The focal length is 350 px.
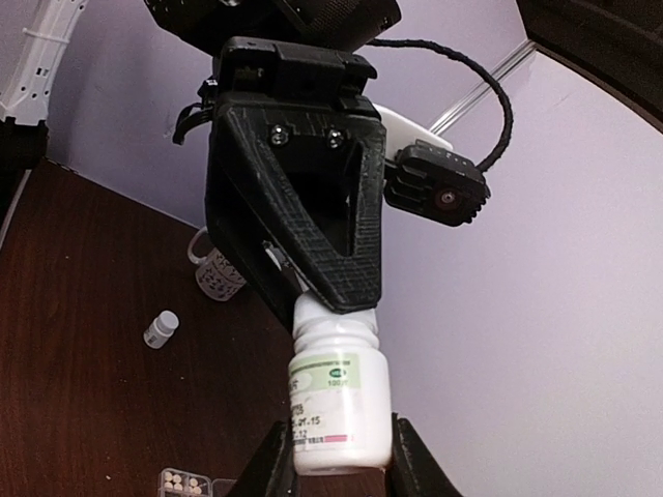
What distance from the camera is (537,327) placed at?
60.2 centimetres

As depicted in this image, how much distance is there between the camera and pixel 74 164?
0.556m

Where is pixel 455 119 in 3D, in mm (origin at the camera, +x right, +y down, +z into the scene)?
(318, -338, 866)

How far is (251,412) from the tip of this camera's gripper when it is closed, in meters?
0.483

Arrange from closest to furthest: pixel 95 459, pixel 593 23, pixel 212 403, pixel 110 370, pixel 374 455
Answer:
pixel 374 455 < pixel 95 459 < pixel 110 370 < pixel 212 403 < pixel 593 23

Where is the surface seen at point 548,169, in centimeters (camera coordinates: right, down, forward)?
(47.7, -17.2, 68.0)

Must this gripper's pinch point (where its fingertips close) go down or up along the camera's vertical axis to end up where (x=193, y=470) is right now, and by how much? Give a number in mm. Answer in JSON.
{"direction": "down", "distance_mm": 227}

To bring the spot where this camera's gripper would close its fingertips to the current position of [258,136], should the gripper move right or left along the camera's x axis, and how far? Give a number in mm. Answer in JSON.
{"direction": "left", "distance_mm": 27}

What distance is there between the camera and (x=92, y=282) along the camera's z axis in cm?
42.4

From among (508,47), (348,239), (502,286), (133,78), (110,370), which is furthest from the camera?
(508,47)

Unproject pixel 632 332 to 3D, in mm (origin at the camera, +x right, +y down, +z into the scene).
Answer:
(553, 163, 480)

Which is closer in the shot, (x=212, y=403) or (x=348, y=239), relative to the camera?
(x=348, y=239)

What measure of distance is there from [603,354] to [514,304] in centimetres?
21.4

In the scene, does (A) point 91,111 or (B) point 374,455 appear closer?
(B) point 374,455

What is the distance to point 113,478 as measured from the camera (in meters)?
0.268

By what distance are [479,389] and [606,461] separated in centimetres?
30.8

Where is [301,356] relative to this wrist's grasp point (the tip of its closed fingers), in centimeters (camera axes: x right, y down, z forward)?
(-1.1, -2.4, 0.0)

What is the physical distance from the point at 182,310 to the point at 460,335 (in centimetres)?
54.3

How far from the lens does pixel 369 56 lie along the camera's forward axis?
2.174ft

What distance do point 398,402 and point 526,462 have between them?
1.023 feet

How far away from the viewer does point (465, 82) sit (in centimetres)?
80.5

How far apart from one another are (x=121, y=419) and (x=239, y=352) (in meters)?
0.270

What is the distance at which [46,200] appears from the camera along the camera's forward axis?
1.392 feet

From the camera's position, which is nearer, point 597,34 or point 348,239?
point 348,239

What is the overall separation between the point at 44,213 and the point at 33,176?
86 mm

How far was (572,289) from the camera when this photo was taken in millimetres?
581

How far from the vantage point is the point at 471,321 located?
68.7 cm
